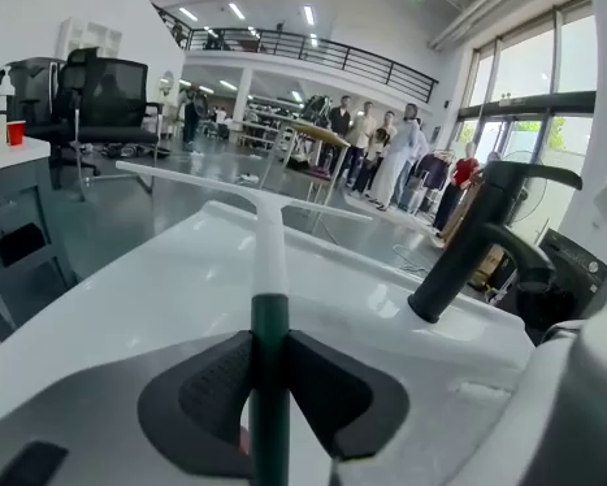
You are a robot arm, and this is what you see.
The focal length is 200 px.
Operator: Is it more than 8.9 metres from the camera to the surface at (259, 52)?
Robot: No.
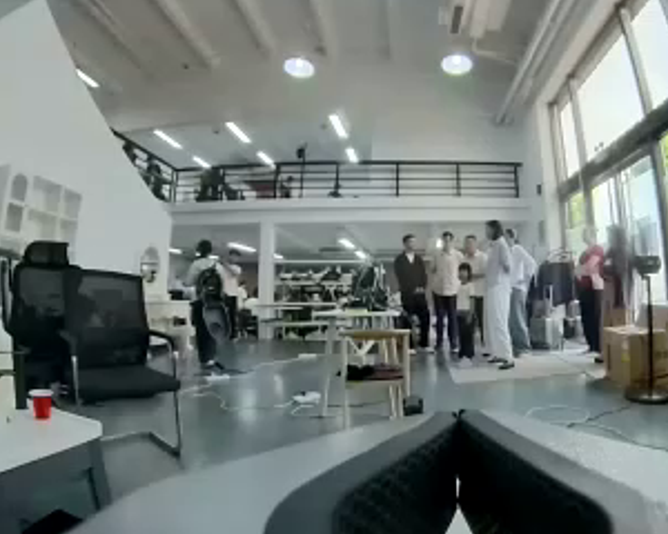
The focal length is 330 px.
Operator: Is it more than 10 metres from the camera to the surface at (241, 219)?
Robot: No.
